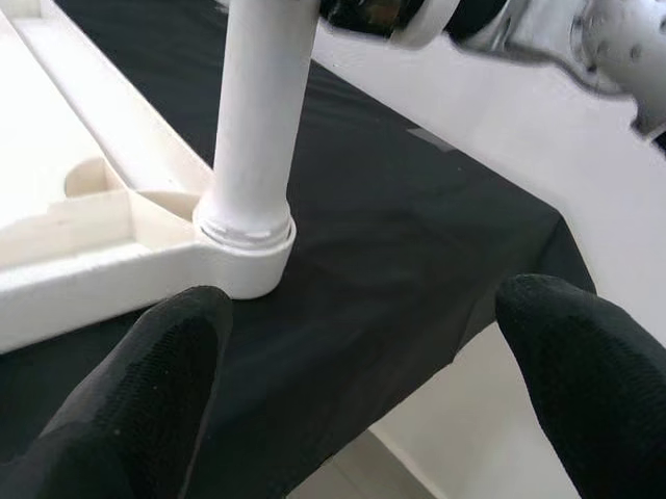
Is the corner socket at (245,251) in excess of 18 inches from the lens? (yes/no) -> No
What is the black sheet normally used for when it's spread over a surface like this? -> Covering and protecting the surface
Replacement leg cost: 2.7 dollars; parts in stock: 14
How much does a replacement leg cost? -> A replacement leg costs 2.7 dollars.
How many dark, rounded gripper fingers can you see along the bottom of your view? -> Two
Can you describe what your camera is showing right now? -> A white post stands in the round corner of a white plastic frame on a black-covered surface, with part of a robot arm above and dark gripper fingers in the foreground.
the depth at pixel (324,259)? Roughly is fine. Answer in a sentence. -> Its depth is about 11 inches.
